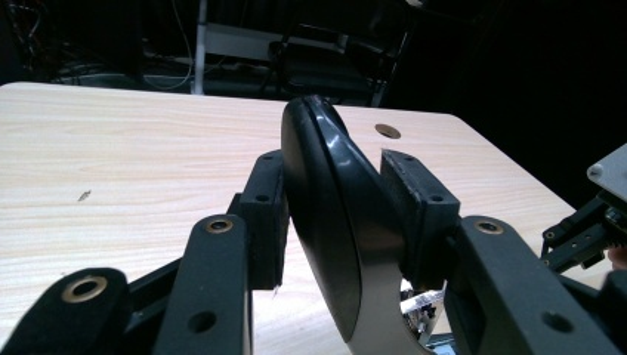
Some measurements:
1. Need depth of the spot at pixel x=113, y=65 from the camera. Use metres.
1.490 m.
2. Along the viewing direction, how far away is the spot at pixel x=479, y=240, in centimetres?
6.9 cm.
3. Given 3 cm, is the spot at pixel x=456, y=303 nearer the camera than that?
No.
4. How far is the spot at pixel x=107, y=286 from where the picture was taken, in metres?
0.057 m.
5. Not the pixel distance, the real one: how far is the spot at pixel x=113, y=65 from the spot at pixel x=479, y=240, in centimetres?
180.1 cm.
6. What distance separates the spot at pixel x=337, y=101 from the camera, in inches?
53.9 in.
